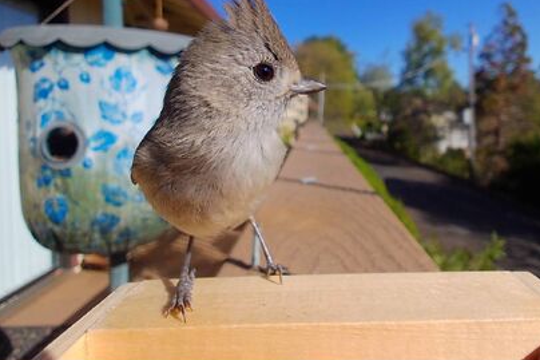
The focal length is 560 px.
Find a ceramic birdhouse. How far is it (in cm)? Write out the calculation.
Location: (87, 130)
Edge pixels: (84, 250), (90, 26)
Size in the image = √((90 − 84)² + (250 − 26)²) = 224 px
True size ≈ 23.0 cm
Depth = focal length × true size / size in the image = 560 × 23.0 / 224 = 57.5 cm
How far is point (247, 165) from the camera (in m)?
0.449
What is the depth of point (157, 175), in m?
0.459
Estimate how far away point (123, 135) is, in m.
0.580
